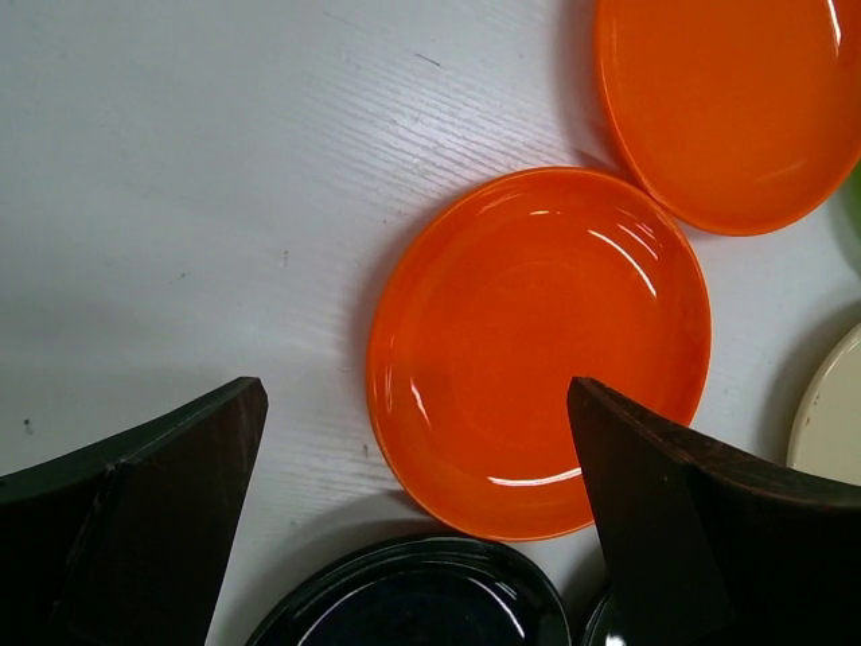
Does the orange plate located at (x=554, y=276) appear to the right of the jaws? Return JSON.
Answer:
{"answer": true}
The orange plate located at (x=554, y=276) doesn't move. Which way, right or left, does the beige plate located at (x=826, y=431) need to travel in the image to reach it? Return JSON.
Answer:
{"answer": "left"}
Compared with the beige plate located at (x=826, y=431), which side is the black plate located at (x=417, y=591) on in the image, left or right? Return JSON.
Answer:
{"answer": "left"}
